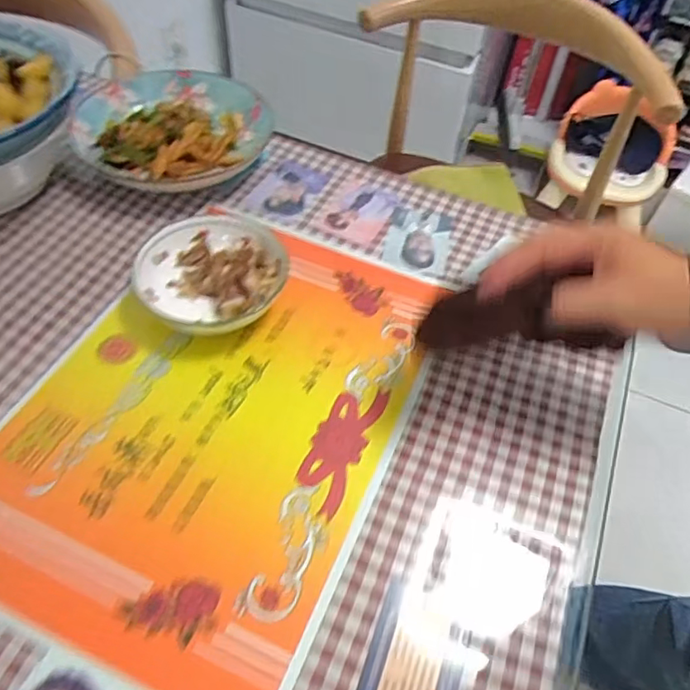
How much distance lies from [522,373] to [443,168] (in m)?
0.687

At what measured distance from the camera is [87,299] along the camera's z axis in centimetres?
47.4

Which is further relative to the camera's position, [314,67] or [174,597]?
[314,67]

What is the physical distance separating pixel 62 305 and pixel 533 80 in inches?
66.72

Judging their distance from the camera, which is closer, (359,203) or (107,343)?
(107,343)

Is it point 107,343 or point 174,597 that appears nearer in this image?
point 174,597

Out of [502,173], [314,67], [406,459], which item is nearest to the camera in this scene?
[406,459]

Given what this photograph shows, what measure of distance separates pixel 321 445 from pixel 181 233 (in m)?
0.227

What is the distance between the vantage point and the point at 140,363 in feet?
1.442

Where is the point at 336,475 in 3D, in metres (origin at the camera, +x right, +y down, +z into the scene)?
(-0.006, 0.092, 0.396)

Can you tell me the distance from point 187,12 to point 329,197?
1.505 meters

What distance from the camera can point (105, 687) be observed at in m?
0.310

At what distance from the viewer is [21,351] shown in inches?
17.24

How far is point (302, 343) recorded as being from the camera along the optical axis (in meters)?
0.464

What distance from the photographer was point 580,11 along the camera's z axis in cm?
85.2

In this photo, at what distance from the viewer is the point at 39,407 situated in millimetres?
407

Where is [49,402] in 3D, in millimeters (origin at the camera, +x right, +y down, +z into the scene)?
(-213, 41, 407)

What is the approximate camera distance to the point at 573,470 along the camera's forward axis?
40.9 centimetres

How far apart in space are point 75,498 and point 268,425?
136mm

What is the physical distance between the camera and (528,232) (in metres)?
0.548

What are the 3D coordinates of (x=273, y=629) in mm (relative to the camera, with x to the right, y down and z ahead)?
(-43, 170, 334)

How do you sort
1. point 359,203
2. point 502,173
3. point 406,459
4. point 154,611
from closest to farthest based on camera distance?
point 154,611
point 406,459
point 359,203
point 502,173

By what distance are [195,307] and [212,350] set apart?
43mm
